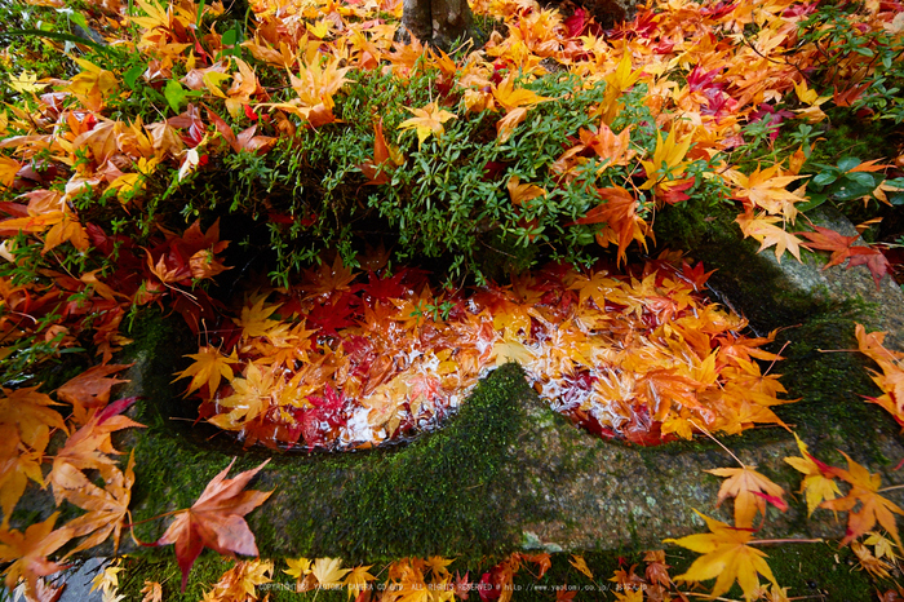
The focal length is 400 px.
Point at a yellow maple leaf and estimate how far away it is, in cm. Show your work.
Pixel: (767, 190)
Edge pixels: (726, 172), (802, 202)
Size in the image = sqrt((802 - 726)^2 + (202 - 172)^2) = 82 px
Real size: about 7.2 cm
Depth = focal length * real size / size in the image = 400 * 7.2 / 82 = 35.1 cm
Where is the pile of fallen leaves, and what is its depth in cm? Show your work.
Pixel: (457, 337)
Edge pixels: (194, 358), (767, 353)
Size in the image = sqrt((767 - 194)^2 + (358 - 353)^2) = 573 px
Real size: about 52.7 cm
Depth = focal length * real size / size in the image = 400 * 52.7 / 573 = 36.8 cm
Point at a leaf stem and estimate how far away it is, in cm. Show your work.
Pixel: (785, 541)
Edge pixels: (748, 541), (824, 540)
Size in the image = sqrt((824 - 748)^2 + (541 - 540)^2) = 76 px
Real size: about 4.8 cm
Depth = focal length * real size / size in the image = 400 * 4.8 / 76 = 25.3 cm
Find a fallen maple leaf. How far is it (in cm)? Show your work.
Pixel: (216, 521)
Edge pixels: (177, 561), (269, 460)
Size in the image = sqrt((269 - 177)^2 + (561 - 460)^2) = 137 px
Real size: about 9.0 cm
Depth = focal length * real size / size in the image = 400 * 9.0 / 137 = 26.3 cm
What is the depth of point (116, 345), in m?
0.325
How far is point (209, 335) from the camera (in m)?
0.380
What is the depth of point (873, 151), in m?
0.397
